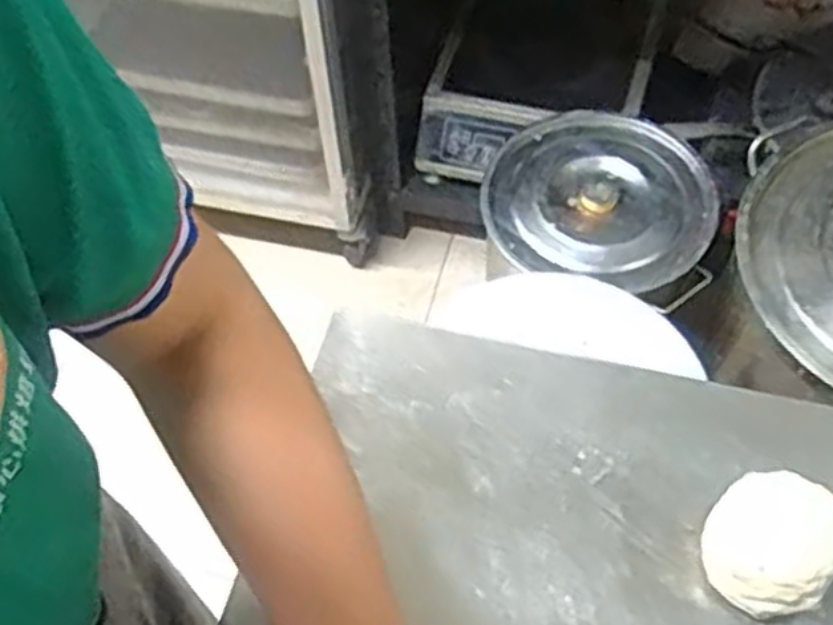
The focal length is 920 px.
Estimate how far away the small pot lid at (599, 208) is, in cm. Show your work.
Edges: (478, 208), (720, 208)
True size ~ 33.8 cm
Size in pixels = 720 - 478 = 242 px
Distance = focal length * true size / size in pixels = 920 * 33.8 / 242 = 128.5 cm
